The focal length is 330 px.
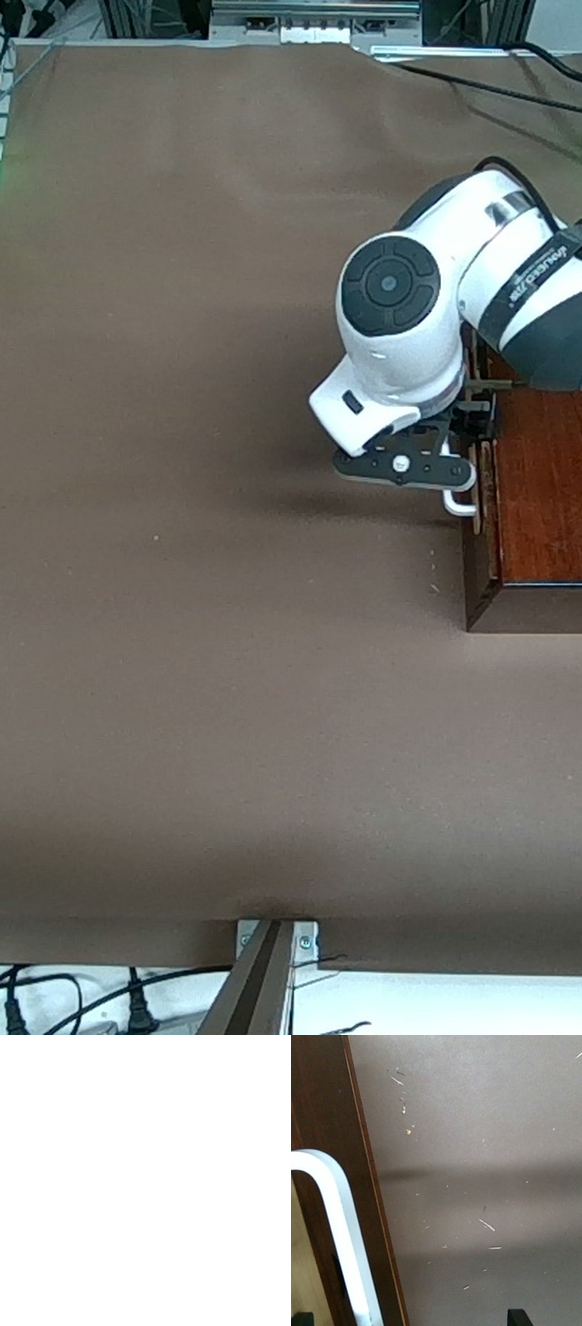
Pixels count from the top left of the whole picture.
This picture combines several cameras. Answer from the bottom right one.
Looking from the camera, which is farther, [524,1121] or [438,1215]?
[438,1215]

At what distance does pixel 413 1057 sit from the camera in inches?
10.54

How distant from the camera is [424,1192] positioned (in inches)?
11.38

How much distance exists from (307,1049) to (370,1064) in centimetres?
7.6

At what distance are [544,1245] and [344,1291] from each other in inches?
7.00

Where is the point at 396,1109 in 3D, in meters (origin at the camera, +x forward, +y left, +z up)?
(0.278, 0.034, 0.059)

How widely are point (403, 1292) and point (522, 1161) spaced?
166 millimetres

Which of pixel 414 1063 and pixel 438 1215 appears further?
pixel 438 1215

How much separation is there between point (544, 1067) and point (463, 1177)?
0.10 metres

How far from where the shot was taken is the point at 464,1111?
27.0 centimetres

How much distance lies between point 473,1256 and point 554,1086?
15.6cm

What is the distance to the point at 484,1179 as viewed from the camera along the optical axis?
0.914ft

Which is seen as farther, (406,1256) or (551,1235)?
(406,1256)

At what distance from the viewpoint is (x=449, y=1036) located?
0.26 m

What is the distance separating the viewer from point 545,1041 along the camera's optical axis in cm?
25.0

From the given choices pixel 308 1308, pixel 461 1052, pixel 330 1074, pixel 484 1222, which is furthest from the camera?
pixel 484 1222

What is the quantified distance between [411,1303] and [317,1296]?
17.7cm

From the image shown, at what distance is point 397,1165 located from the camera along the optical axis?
28.8cm

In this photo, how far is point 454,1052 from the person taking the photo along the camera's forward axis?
26.2cm

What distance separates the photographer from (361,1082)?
0.913 ft

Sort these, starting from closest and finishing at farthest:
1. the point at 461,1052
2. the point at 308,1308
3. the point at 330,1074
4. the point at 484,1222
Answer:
the point at 308,1308 → the point at 330,1074 → the point at 461,1052 → the point at 484,1222

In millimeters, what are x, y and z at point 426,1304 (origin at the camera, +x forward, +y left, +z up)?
(312, 9, -120)

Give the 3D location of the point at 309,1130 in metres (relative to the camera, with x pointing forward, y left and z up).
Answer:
(0.191, 0.074, 0.029)
